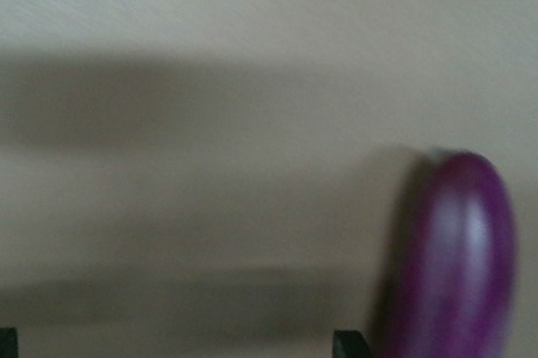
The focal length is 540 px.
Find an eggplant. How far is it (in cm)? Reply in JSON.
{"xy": [453, 277], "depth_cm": 17.5}
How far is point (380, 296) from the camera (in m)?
0.209
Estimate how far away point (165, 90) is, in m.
0.179
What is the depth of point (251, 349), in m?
0.203
